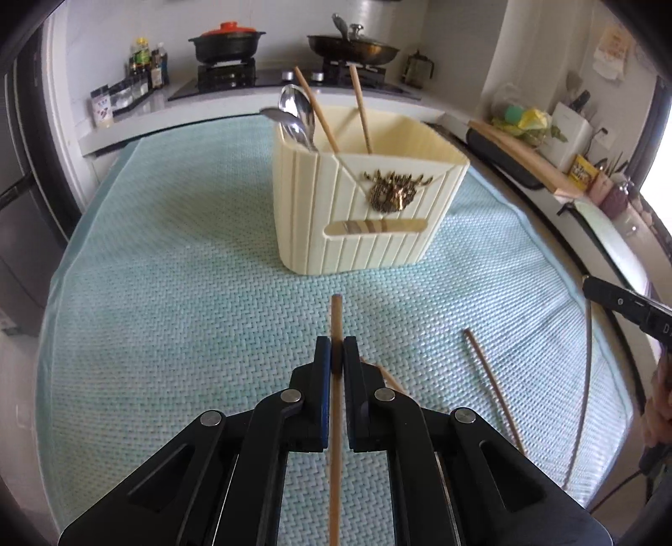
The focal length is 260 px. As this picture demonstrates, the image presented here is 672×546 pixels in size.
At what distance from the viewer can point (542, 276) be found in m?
0.31

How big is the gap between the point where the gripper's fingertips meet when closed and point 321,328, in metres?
0.09

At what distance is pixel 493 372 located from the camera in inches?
8.19

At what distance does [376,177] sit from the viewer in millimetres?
173

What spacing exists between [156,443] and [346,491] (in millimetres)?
146

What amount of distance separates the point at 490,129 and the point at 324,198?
0.68 metres

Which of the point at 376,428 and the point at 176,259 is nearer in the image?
the point at 376,428

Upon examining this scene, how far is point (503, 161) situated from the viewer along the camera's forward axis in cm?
48.0

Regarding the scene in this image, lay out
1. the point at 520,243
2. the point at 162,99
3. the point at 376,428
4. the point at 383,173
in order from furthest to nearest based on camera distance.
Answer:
the point at 162,99, the point at 520,243, the point at 383,173, the point at 376,428

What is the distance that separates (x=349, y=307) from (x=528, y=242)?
358 mm

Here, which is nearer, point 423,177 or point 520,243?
point 423,177

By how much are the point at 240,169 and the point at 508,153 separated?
0.59 m

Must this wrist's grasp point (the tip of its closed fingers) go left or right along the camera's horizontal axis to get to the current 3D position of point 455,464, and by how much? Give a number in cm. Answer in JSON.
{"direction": "right", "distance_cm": 3.3}

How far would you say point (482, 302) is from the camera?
258 millimetres

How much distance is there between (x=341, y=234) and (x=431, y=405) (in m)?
0.16

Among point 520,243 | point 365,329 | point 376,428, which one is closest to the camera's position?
point 376,428

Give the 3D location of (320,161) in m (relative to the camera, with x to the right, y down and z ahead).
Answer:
(-0.008, -0.075, 0.154)

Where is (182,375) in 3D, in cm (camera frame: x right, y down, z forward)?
(-12.1, 7.8, 17.2)

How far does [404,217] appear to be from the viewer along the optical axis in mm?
213

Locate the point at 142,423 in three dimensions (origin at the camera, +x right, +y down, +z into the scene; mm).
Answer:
(-151, 115, 139)

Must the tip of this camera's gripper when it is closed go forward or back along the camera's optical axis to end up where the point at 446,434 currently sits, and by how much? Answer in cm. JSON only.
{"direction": "back", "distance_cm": 7.1}

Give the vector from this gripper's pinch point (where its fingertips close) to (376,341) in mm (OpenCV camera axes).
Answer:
(37, 19, 86)

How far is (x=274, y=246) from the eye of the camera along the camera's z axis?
0.27 meters

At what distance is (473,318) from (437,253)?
0.10 meters

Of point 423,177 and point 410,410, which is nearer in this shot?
point 410,410

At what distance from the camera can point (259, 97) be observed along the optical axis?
0.48 m

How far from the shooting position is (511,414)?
180 mm
